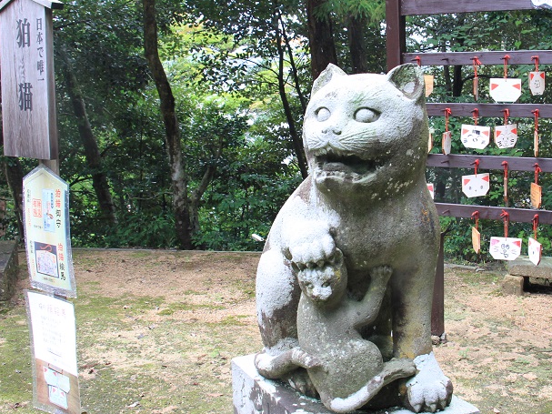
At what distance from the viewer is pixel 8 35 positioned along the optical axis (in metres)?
3.32

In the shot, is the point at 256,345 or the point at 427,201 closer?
the point at 427,201

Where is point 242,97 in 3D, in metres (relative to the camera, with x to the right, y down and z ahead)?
(-0.53, -1.75, 11.09)

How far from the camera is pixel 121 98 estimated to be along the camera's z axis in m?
9.76

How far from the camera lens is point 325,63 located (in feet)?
28.5

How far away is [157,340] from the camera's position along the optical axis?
5452 mm

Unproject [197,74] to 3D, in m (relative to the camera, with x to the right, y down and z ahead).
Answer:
(-1.12, -1.91, 10.03)

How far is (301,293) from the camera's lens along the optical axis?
102 inches

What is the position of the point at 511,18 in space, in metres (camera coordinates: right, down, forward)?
(2.56, -2.05, 7.24)

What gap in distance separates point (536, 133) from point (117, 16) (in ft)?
20.8

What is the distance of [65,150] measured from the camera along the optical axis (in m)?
9.72

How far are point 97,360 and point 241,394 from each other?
2.42 meters

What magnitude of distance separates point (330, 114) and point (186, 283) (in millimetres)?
5037

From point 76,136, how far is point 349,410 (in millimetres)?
8282

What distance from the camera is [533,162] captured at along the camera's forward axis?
14.4ft

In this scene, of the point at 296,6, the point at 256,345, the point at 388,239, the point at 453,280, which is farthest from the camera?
the point at 296,6

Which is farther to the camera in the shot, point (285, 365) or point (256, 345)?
point (256, 345)

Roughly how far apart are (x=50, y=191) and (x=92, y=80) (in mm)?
6551

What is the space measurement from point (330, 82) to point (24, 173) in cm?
807

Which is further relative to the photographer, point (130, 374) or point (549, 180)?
point (549, 180)

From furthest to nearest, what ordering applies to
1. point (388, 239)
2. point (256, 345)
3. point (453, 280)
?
point (453, 280) → point (256, 345) → point (388, 239)

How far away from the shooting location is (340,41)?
368 inches

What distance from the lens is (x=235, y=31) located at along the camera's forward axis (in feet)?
30.5
